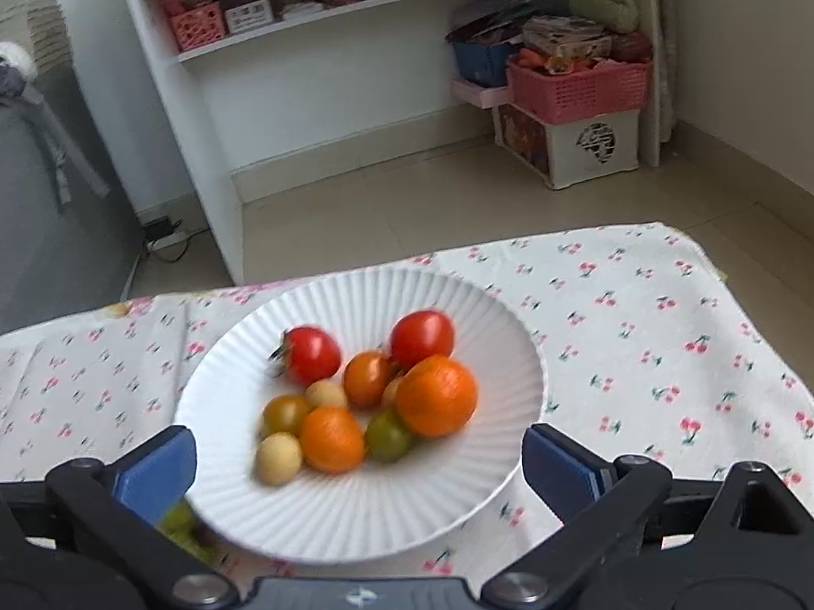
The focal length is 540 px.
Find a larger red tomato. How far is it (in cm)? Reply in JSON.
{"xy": [426, 334], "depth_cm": 30.2}
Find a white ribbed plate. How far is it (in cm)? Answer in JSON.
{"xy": [373, 511], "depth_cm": 25.2}
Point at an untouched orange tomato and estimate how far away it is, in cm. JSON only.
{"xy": [369, 370], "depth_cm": 31.6}
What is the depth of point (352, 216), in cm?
121.5
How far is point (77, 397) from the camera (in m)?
0.401
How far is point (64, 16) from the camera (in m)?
0.976
